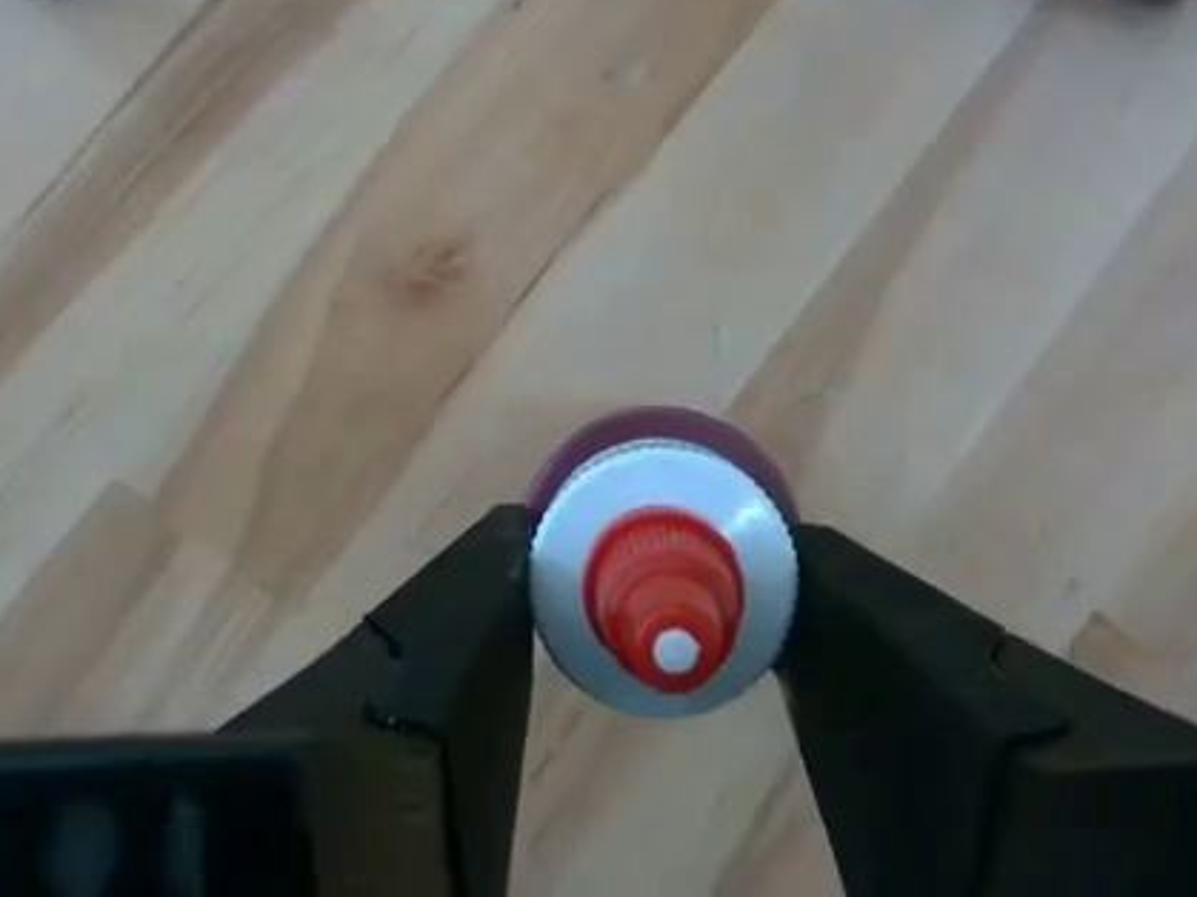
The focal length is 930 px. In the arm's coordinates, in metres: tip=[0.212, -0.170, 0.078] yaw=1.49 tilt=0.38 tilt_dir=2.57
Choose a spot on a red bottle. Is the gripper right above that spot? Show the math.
Red bottle: at (661, 581)
Where the gripper would land: (664, 556)
Gap right in the image ~ -0.006 m
Gap up in the image ~ 0.003 m
Image right, in the arm's axes = (cos(yaw), sin(yaw)) = (cos(1.49), sin(1.49)) = (0.081, 0.997)
Image up, in the arm's axes = (-sin(yaw), cos(yaw)) = (-0.997, 0.081)
Move = gap right * image right + gap up * image up = -0.006 * (0.081, 0.997) + 0.003 * (-0.997, 0.081) = (-0.003, -0.006) m
New position = tip + move = (0.212, -0.170) + (-0.003, -0.006) = (0.209, -0.176) m
Distance to move = sqrt((-0.003)**2 + (-0.006)**2) = 0.007 m
Lined up (within 0.02 m)? 0.007 < 0.02, so yes
